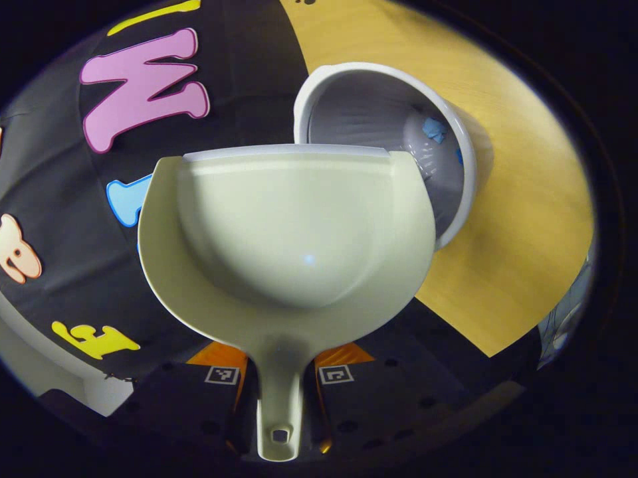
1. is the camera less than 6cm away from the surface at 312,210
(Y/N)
N
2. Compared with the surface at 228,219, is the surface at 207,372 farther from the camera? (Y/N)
N
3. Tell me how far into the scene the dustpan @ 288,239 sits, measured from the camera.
12.7cm
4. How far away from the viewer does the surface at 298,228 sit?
12.7cm
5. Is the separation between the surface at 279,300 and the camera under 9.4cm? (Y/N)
N
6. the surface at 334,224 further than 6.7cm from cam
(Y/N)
Y
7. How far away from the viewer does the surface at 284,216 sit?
12.5cm
